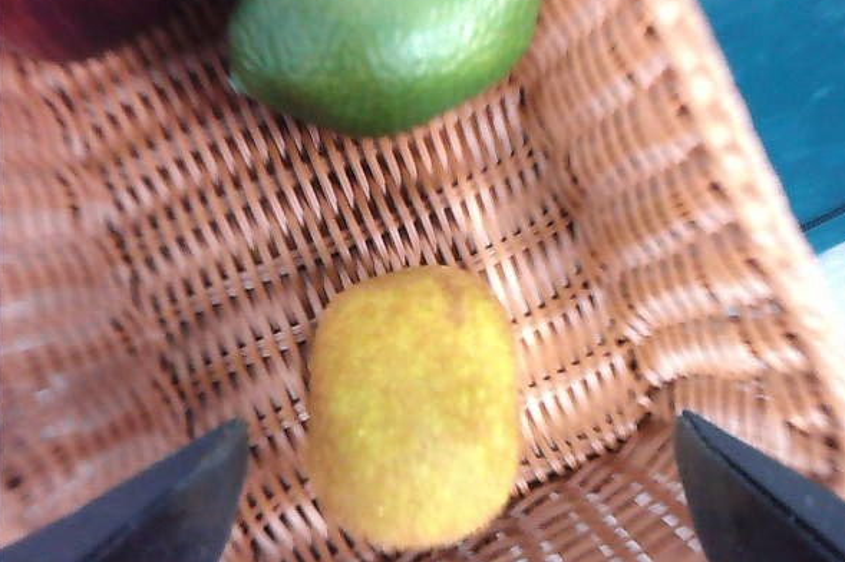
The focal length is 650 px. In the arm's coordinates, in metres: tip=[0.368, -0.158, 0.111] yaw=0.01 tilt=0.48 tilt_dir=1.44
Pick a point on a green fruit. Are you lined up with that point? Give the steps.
Green fruit: at (385, 26)
Where the gripper would land: (459, 419)
Gap right in the image: about -0.017 m
Gap up in the image: about 0.091 m
Image right, in the arm's axes = (cos(yaw), sin(yaw)) = (cos(0.01), sin(0.01)) = (1.000, 0.010)
Image up, in the arm's axes = (-sin(yaw), cos(yaw)) = (-0.010, 1.000)
Move = gap right * image right + gap up * image up = -0.017 * (1.000, 0.010) + 0.091 * (-0.010, 1.000) = (-0.018, 0.091) m
Goal = tip + move = (0.368, -0.158) + (-0.018, 0.091) = (0.350, -0.067) m
Length of the move = sqrt((-0.018)^2 + 0.091^2) = 0.093 m
Lined up (within 0.02 m)? 0.093 >= 0.02, so no
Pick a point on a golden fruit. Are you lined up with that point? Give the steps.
Golden fruit: at (413, 403)
Where the gripper would land: (459, 419)
Gap right in the image: about -0.010 m
Gap up in the image: about 0.004 m
Image right, in the arm's axes = (cos(yaw), sin(yaw)) = (cos(0.01), sin(0.01)) = (1.000, 0.010)
Image up, in the arm's axes = (-sin(yaw), cos(yaw)) = (-0.010, 1.000)
Move = gap right * image right + gap up * image up = -0.010 * (1.000, 0.010) + 0.004 * (-0.010, 1.000) = (-0.010, 0.004) m
Goal = tip + move = (0.368, -0.158) + (-0.010, 0.004) = (0.358, -0.154) m
Length of the move = sqrt((-0.010)^2 + 0.004^2) = 0.011 m
Lined up (within 0.02 m)? 0.011 < 0.02, so yes
